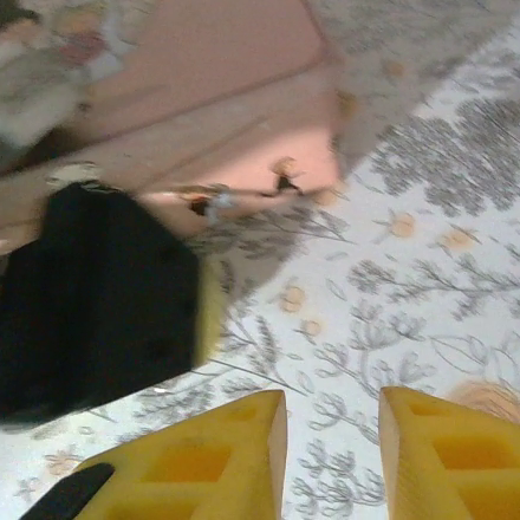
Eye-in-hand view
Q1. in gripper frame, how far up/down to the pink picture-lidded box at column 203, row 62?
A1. up: 56mm

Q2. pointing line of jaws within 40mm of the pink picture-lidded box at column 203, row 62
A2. no

